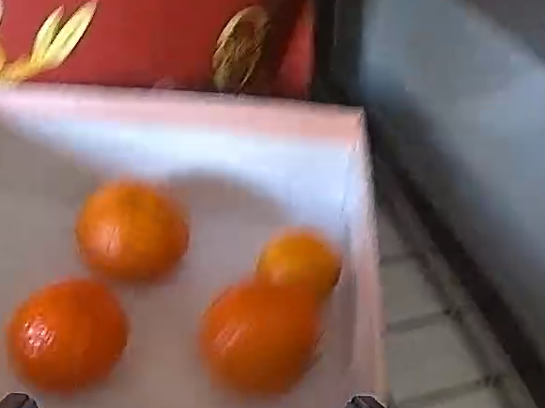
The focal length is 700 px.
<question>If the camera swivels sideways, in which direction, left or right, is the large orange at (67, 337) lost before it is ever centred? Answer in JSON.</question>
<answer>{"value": "right"}</answer>
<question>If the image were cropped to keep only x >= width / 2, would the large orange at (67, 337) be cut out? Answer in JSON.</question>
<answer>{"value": "yes"}</answer>
